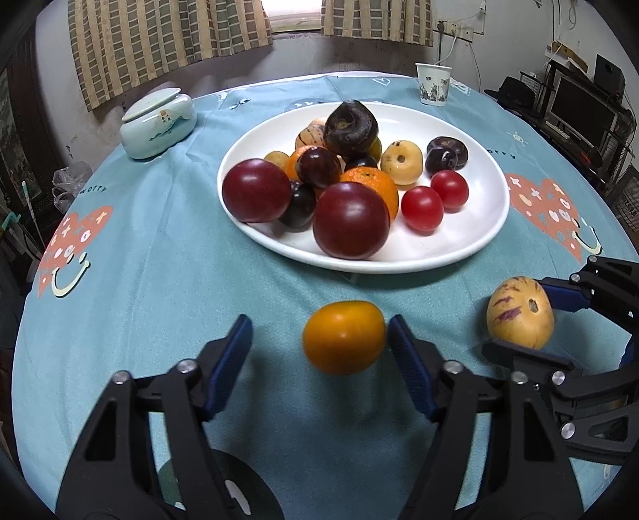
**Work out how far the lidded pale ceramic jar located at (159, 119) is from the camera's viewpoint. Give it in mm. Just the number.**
255

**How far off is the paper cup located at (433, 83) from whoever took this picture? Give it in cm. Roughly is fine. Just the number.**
33

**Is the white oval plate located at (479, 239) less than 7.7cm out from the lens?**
No.

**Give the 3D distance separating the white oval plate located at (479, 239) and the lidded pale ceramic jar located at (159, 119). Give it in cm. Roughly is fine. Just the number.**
39

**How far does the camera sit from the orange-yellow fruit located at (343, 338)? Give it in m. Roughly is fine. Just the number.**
0.10

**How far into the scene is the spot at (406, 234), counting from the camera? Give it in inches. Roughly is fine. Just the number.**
7

